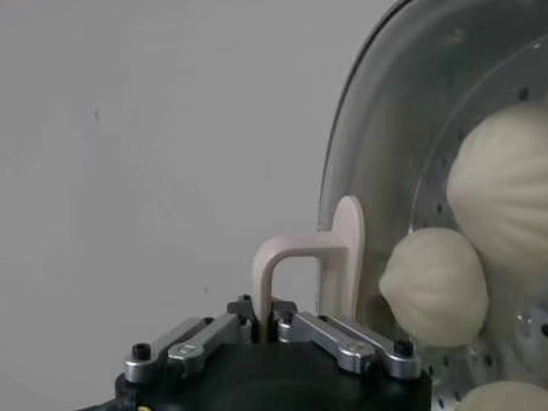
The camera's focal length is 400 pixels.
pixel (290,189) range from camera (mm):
518
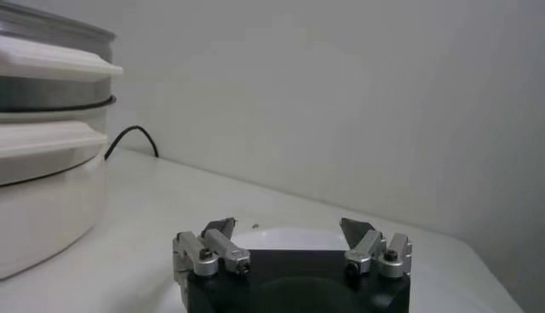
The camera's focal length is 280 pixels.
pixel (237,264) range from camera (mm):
140
